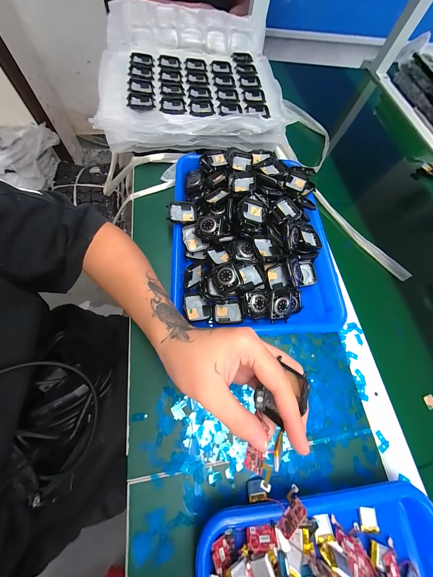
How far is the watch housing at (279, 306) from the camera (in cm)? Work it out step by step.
Opposite edges: (280, 289), (280, 320)
Real size ~ 4.3 cm
Size in pixels = 320 - 289 = 31 px
Focal length ~ 210 px
Distance = focal length * real size / size in pixels = 210 * 4.3 / 31 = 29.1 cm
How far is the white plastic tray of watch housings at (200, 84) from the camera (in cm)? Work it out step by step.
Opposite edges: (98, 86), (280, 86)
Real size ~ 39.2 cm
Size in pixels = 280 - 98 = 182 px
Distance = focal length * real size / size in pixels = 210 * 39.2 / 182 = 45.2 cm
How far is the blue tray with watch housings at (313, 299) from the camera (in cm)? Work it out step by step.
Opposite edges: (197, 154), (197, 327)
Real size ~ 28.2 cm
Size in pixels = 327 - 154 = 173 px
Distance = focal length * real size / size in pixels = 210 * 28.2 / 173 = 34.2 cm
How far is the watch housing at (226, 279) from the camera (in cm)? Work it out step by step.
Opposite edges: (221, 264), (233, 295)
Real size ~ 4.5 cm
Size in pixels = sqrt((233 - 221)**2 + (295 - 264)**2) = 33 px
Distance = focal length * real size / size in pixels = 210 * 4.5 / 33 = 28.6 cm
